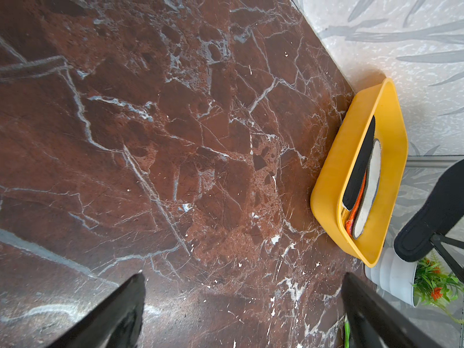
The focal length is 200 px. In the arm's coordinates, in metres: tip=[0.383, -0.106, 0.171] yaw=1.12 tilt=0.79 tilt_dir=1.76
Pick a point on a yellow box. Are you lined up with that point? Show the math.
Yellow box: pixel (376, 100)
Spot straight below the gripper: (156, 218)
Gap right in the picture ~ 0.392 m
Gap up in the picture ~ 0.174 m
Picture right, in the arm's axes = (cos(yaw), sin(yaw)) = (cos(1.12), sin(1.12)) = (0.436, 0.900)
Picture up, in the arm's axes = (-sin(yaw), cos(yaw)) = (-0.900, 0.436)
Move = gap right * picture right + gap up * picture up = 0.392 * (0.436, 0.900) + 0.174 * (-0.900, 0.436) = (0.014, 0.429) m
Goal = tip + move = (0.383, -0.106) + (0.014, 0.429) = (0.397, 0.323) m
Length of the move = sqrt(0.014**2 + 0.429**2) = 0.429 m
Lined up (within 0.02 m)? 0.429 >= 0.02, so no
